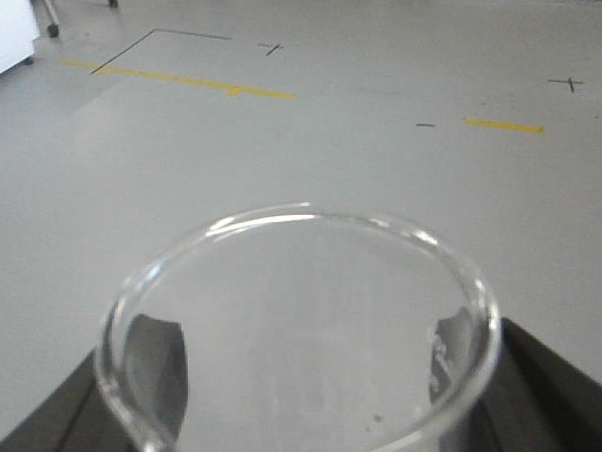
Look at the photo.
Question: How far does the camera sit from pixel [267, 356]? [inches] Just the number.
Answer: 24.9

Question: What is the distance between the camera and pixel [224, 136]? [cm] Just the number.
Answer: 212.5

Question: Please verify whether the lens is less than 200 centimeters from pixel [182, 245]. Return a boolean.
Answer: True

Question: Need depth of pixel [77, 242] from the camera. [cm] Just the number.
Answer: 168.1

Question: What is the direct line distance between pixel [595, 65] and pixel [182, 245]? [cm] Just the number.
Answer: 205.3

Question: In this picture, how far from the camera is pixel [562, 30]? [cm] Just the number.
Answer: 286.2

